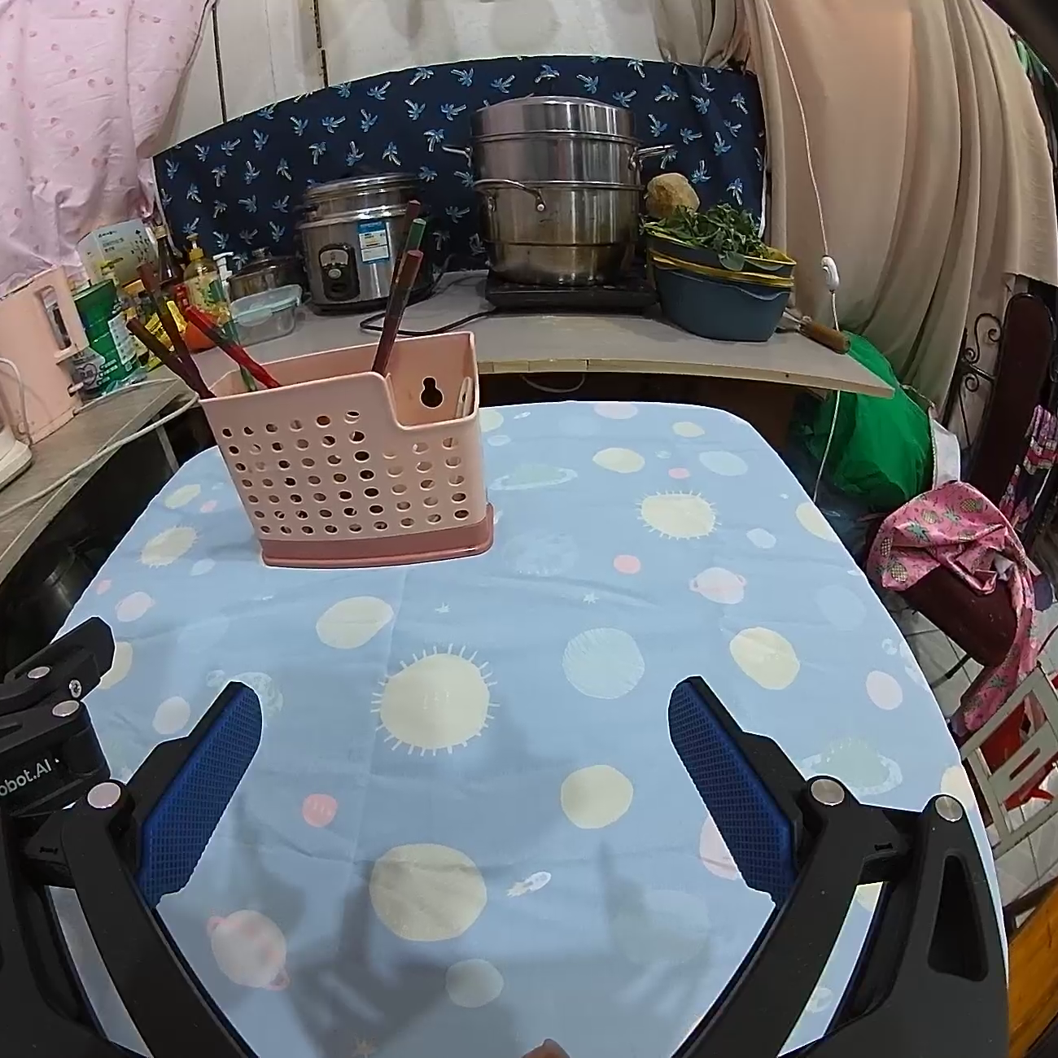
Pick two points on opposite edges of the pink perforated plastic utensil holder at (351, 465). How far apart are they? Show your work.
Actual size ≈ 16.0 cm
Edge pixels: (335, 350), (358, 566)
Size in pixels = √((358 − 335)² + (566 − 350)²) = 217 px
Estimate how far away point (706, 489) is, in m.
0.398
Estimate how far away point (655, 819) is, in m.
0.202
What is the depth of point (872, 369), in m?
0.664
